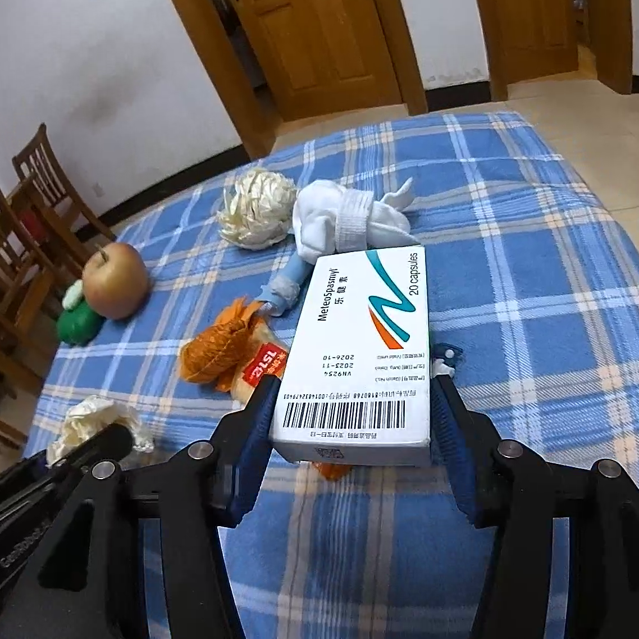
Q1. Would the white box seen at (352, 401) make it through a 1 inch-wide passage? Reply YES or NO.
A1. NO

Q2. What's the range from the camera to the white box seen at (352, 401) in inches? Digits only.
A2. 4.0

